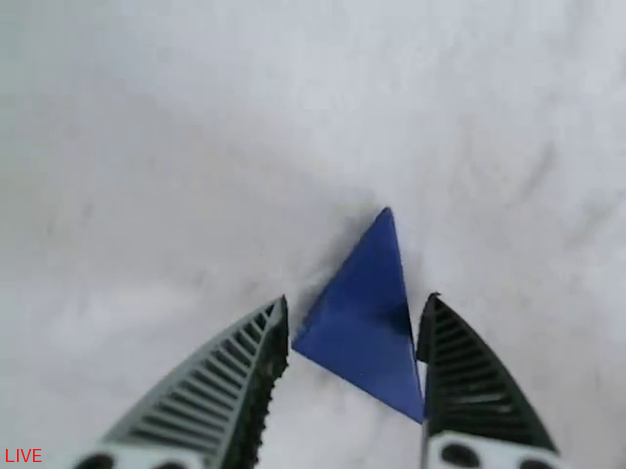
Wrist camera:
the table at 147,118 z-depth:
10.9 centimeters
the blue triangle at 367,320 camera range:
11.9 centimeters
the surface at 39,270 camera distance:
11.9 centimeters
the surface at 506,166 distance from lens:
11.8 centimeters
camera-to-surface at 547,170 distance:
11.9 centimeters
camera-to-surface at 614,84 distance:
11.4 centimeters
